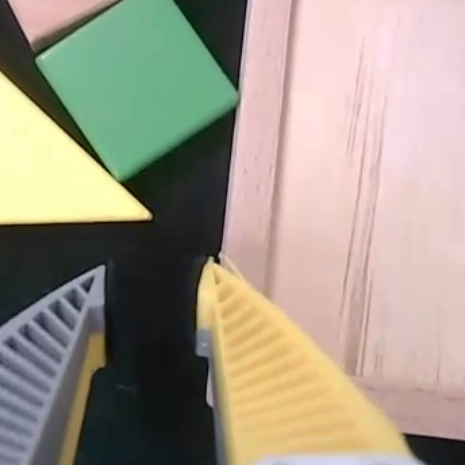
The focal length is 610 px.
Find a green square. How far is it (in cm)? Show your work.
Position in the image: (137, 79)
Edge pixels: (96, 18), (180, 142)
Apparent size = sqrt((180 - 96)^2 + (142 - 18)^2) = 150 px
Real size: about 3.8 cm
Distance from the camera = focal length * real size / apparent size = 610 * 3.8 / 150 = 15.5 cm
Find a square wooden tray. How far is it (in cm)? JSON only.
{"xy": [410, 212], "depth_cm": 15.5}
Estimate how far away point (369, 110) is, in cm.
15.9
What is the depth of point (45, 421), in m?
0.088
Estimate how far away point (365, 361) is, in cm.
15.1
